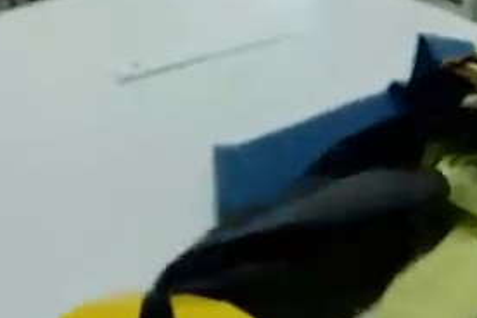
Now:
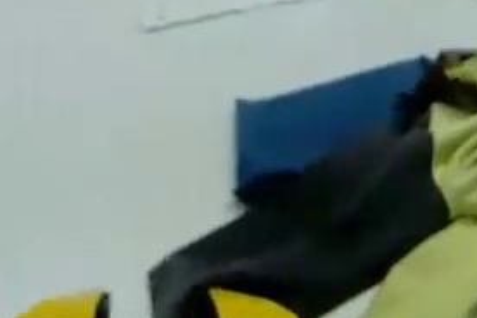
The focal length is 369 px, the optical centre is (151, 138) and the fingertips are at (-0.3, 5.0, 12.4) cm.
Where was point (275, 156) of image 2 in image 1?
[254, 197]
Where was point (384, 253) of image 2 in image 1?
[376, 277]
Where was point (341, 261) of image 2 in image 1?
[331, 289]
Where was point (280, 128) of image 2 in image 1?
[258, 170]
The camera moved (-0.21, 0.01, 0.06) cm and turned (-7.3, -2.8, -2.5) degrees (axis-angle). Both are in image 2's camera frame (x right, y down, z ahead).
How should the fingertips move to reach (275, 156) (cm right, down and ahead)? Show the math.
Match in image 1: (254, 197)
Lens distortion: small
With the camera's turn undone = (254, 197) rotated by (7.3, 2.8, 2.5) degrees = (271, 155)
Shift in x = 271 - 275 = -4 px, too small to triangulate
Depth ≈ 23.1 cm
Right of the camera ≈ 8.1 cm
Down from the camera ≈ 1.2 cm
From the fingertips = (right, down, depth) - fingertips = (8.1, 1.2, 23.1) - (-0.3, 5.0, 12.4) = (8.4, -3.8, 10.7) cm
Would the fingertips close on that exact spot? no
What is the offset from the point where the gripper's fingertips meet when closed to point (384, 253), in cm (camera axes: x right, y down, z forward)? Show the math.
Match in image 1: (376, 277)
Lens distortion: too large to triangulate
Depth ≈ 17.1 cm
Right of the camera ≈ 13.2 cm
Down from the camera ≈ 6.5 cm
From the fingertips = (right, down, depth) - fingertips = (13.2, 6.5, 17.1) - (-0.3, 5.0, 12.4) = (13.5, 1.5, 4.7) cm
Would the fingertips close on that exact spot? no
